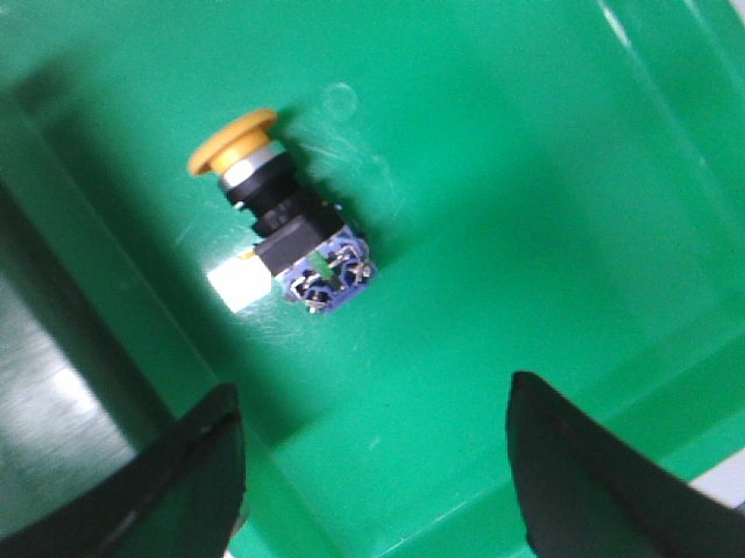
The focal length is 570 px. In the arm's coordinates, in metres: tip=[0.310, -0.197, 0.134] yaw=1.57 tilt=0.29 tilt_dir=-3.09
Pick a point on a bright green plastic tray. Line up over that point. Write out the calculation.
Bright green plastic tray: at (533, 159)
Where the gripper would land: (385, 320)
Error right in the image ≈ 0.062 m
Error up in the image ≈ 0.065 m
Image right, in the arm's axes = (cos(yaw), sin(yaw)) = (cos(1.57), sin(1.57)) = (0.001, 1.000)
Image up, in the arm's axes = (-sin(yaw), cos(yaw)) = (-1.000, 0.001)
Move = error right × image right + error up × image up = 0.062 × (0.001, 1.000) + 0.065 × (-1.000, 0.001) = (-0.065, 0.062) m
Target = tip + move = (0.310, -0.197) + (-0.065, 0.062) = (0.245, -0.135) m
Distance to move = √((-0.065)² + 0.062²) = 0.090 m
Lined up to begin with (within 0.02 m)? 0.090 ≥ 0.02, so no
